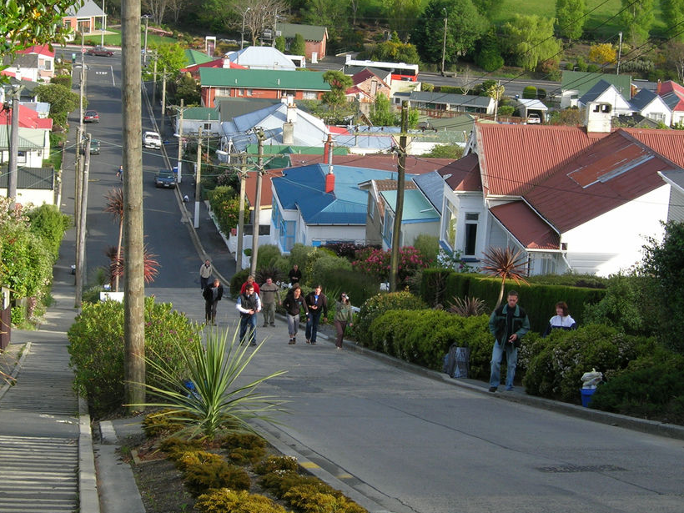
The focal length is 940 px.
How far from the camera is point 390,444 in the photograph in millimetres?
10958

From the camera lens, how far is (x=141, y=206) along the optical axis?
12.8 metres

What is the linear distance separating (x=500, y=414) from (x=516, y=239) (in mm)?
17720

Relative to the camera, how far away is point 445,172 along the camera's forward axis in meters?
39.6

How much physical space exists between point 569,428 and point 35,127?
222ft

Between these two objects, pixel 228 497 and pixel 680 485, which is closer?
pixel 228 497

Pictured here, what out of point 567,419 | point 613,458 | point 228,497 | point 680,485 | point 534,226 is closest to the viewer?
point 228,497

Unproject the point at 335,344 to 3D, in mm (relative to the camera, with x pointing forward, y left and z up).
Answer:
(27539, 180, -2549)

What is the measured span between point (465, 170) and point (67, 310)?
18947 millimetres

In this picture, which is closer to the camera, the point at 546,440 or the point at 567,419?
the point at 546,440

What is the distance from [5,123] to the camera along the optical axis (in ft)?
224

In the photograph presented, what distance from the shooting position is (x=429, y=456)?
33.0ft

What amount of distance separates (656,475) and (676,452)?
178 cm

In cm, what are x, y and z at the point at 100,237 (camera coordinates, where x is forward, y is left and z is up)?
(6346, 1617, 129)

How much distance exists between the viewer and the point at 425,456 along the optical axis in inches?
396

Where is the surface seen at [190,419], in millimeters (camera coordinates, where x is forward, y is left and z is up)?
(10422, 1659, -1783)

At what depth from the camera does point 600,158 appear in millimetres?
34325

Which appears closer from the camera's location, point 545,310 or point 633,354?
point 633,354

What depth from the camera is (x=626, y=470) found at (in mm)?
9355

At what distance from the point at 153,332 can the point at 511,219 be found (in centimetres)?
2158

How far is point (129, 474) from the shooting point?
967 centimetres

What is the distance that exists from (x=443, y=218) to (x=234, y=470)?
30932 mm

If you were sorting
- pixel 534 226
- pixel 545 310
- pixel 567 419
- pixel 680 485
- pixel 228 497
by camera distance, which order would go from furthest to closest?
pixel 534 226, pixel 545 310, pixel 567 419, pixel 680 485, pixel 228 497
